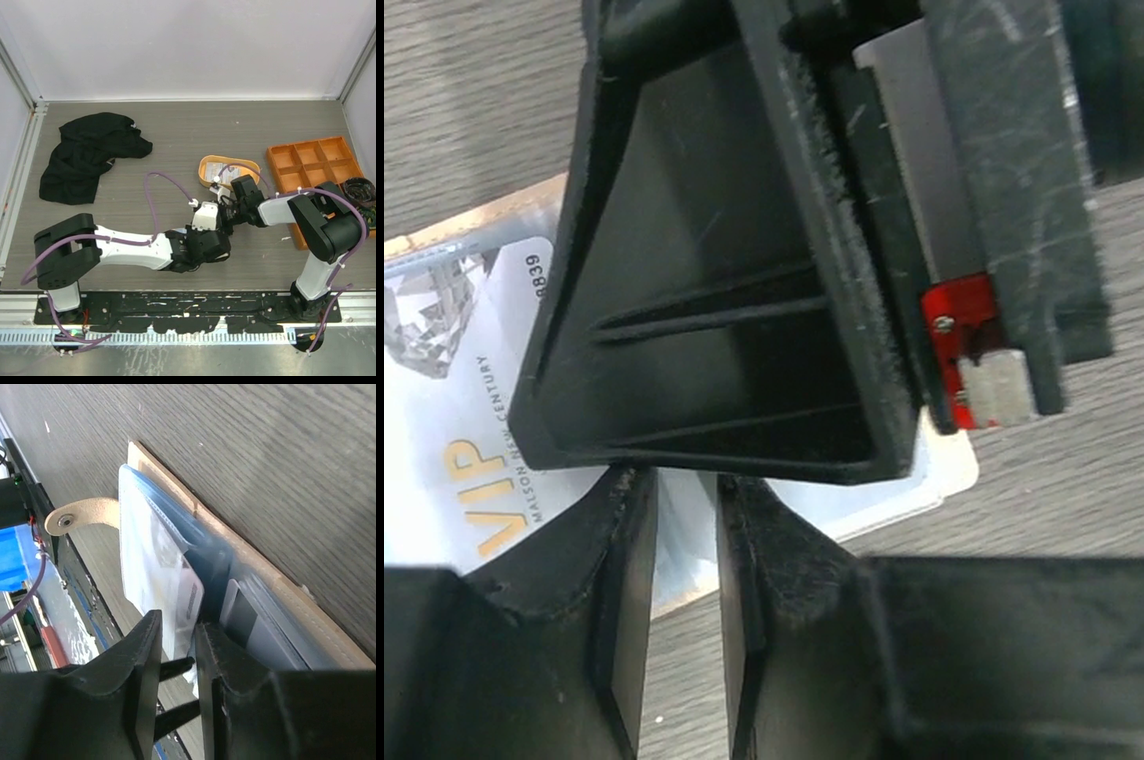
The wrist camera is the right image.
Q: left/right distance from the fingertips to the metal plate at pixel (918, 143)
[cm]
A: right 2.6 cm
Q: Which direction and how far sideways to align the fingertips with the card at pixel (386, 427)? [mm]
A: left 64 mm
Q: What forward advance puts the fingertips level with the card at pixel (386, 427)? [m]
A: approx. 0.006 m
